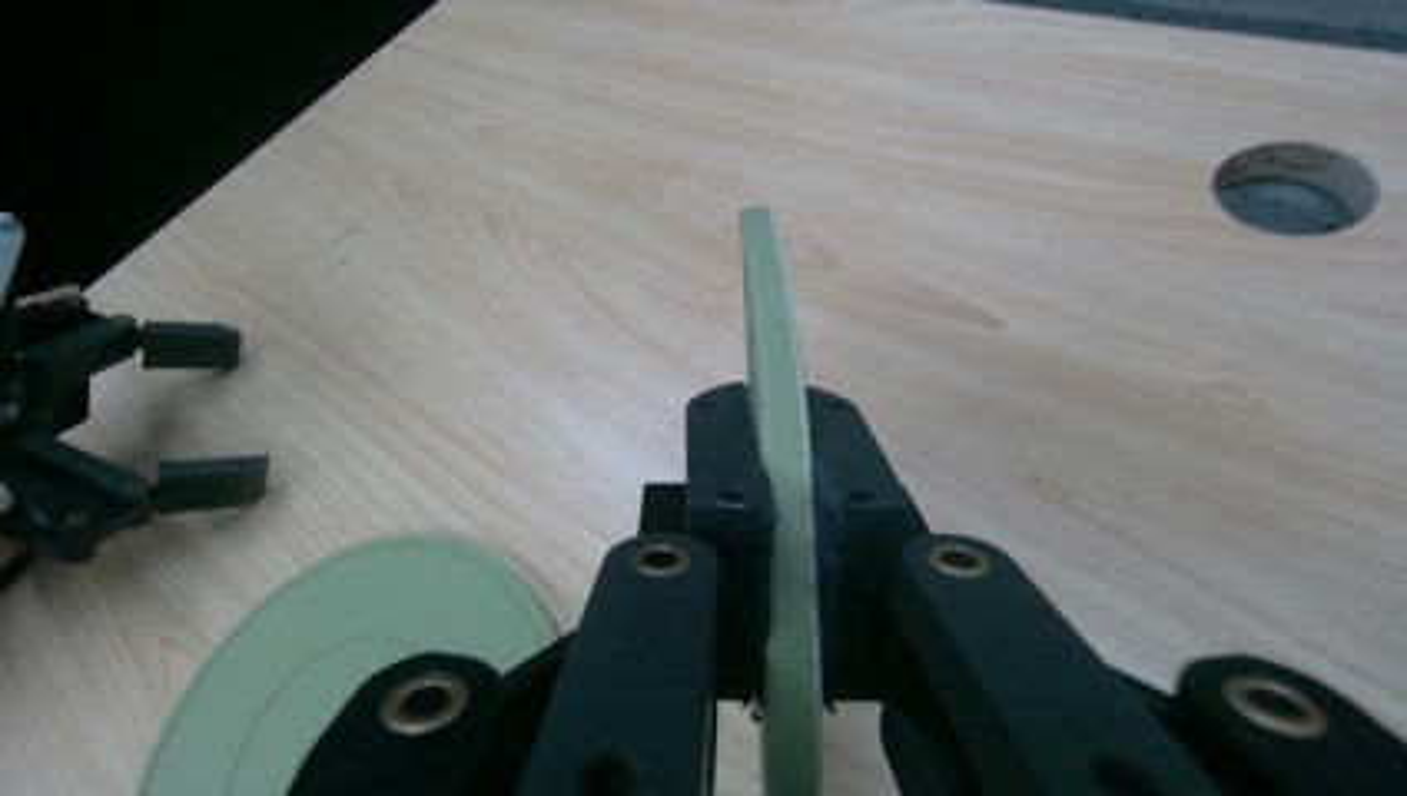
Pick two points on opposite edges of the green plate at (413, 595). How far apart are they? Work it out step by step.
True size ≈ 13.8 cm
Opposite edges: (153, 757), (506, 566)
Size in pixels = √((506 − 153)² + (757 − 566)²) = 401 px
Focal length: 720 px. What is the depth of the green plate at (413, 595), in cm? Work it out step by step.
Depth = focal length × true size / size in pixels = 720 × 13.8 / 401 = 24.8 cm
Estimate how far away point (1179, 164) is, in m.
0.284
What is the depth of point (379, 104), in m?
0.478
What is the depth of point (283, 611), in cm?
26.5
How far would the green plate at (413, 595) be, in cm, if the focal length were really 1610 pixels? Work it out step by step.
Depth = focal length × true size / size in pixels = 1610 × 13.8 / 401 = 55.4 cm
